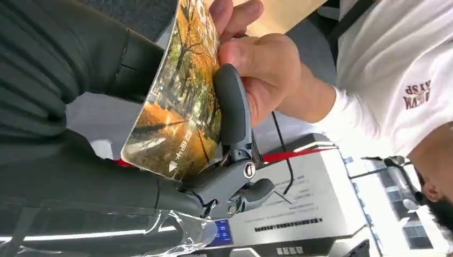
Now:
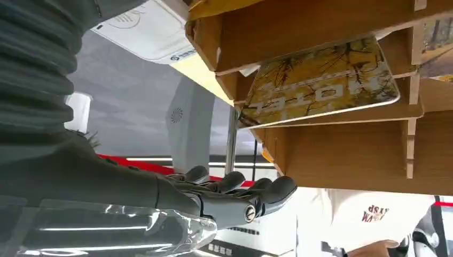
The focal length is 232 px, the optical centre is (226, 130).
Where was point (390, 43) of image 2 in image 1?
out of view
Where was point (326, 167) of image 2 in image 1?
out of view
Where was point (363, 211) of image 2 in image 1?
[403, 97]
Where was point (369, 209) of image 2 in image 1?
[407, 91]
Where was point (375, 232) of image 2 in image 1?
[430, 117]
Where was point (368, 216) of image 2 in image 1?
[411, 100]
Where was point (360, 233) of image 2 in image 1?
[413, 127]
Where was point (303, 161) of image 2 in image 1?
out of view
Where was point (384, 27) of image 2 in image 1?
out of view
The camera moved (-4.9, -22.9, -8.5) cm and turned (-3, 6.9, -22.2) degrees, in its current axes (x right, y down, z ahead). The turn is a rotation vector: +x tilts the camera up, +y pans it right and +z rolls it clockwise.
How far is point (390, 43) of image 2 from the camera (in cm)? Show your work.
Match in image 1: out of view, so can't triangulate
Depth by eye ≈ 11.6 cm
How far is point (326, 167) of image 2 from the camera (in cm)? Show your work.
Match in image 1: out of view, so can't triangulate
Depth by eye ≈ 21.6 cm
